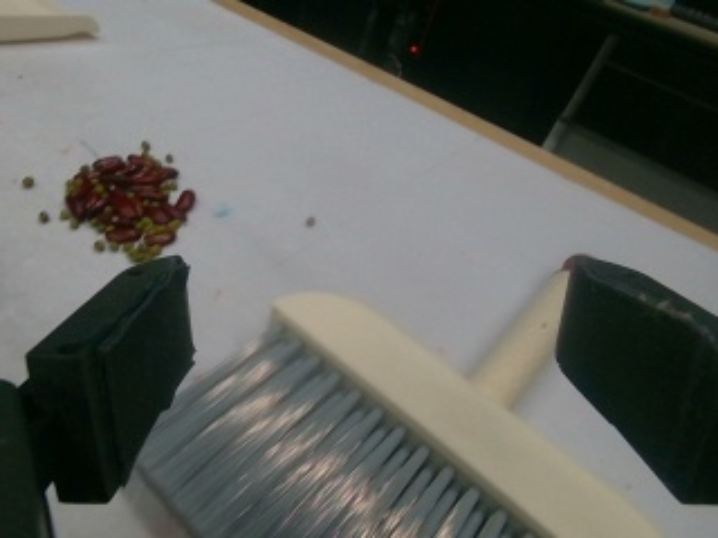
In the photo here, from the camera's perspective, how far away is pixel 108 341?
66 millimetres

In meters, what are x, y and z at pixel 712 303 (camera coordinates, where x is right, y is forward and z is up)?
(0.227, 0.323, -0.022)

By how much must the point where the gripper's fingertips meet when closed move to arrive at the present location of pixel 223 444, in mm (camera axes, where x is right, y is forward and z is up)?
(-47, 41, -50)

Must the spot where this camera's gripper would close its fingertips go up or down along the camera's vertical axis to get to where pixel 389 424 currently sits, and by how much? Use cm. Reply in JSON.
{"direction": "down", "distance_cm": 4.8}

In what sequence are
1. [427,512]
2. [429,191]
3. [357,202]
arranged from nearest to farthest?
1. [427,512]
2. [357,202]
3. [429,191]

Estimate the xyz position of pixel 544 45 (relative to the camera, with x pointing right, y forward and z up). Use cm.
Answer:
(57.8, 154.8, 70.0)

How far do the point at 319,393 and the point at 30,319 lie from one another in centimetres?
11.0

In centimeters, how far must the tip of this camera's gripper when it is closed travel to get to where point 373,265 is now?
14.3

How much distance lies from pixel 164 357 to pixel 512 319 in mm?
207

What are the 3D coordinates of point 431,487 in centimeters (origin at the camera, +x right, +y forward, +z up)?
(2.3, 15.7, -7.0)

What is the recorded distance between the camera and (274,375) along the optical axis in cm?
17.8

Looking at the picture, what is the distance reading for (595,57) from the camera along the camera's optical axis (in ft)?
4.809

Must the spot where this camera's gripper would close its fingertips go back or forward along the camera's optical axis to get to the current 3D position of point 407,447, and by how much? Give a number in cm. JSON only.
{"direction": "forward", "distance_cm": 5.5}

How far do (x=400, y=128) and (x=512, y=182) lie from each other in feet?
0.324

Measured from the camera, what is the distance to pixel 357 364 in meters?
0.176

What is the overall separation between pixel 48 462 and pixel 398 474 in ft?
0.387

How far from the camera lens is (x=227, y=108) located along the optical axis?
1.133 ft

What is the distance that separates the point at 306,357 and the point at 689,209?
5.581 feet

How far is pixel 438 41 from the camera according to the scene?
1.777m

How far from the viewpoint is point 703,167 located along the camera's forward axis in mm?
1454

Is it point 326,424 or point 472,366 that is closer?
point 326,424

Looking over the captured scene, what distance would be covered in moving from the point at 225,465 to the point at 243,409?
21 mm

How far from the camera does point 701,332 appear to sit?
0.070 metres

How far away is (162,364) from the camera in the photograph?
82 mm

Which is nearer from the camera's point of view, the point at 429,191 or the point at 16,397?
the point at 16,397

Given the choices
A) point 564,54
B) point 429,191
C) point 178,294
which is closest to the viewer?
point 178,294
